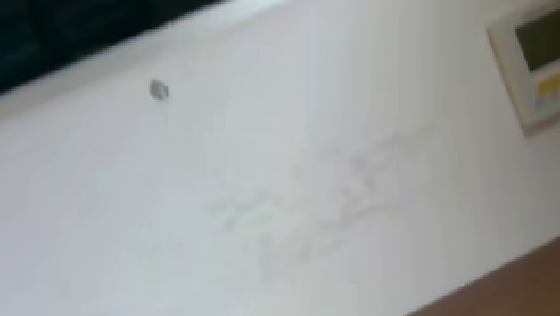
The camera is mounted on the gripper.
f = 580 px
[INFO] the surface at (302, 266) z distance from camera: 63 cm
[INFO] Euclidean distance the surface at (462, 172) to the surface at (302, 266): 21 cm
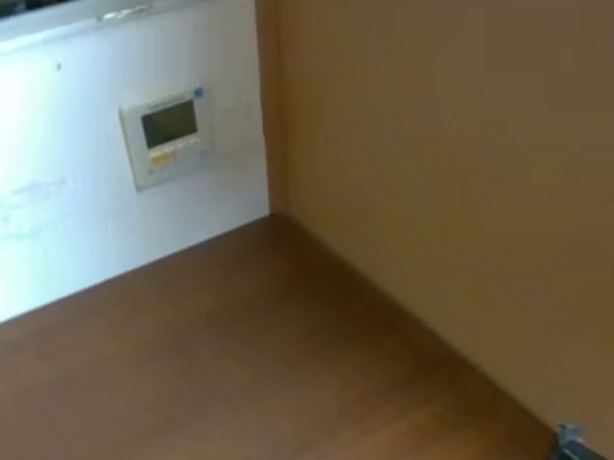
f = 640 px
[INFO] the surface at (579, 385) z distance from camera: 67 cm
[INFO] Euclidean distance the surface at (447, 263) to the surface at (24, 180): 54 cm
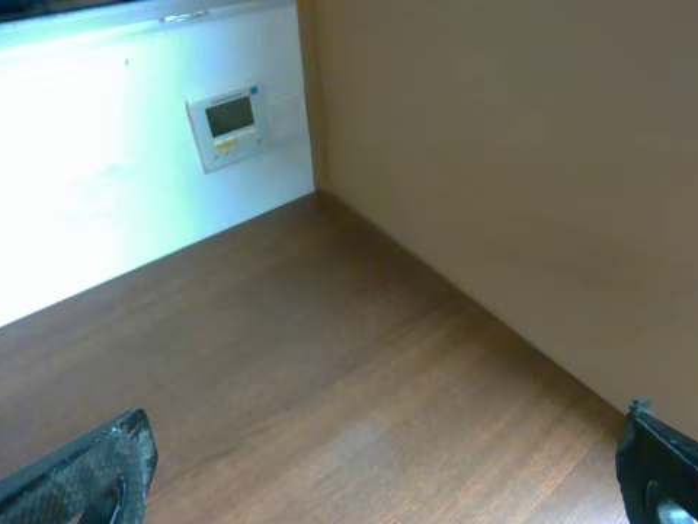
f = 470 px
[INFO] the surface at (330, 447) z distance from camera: 60 cm
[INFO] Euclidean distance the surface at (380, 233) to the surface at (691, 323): 55 cm
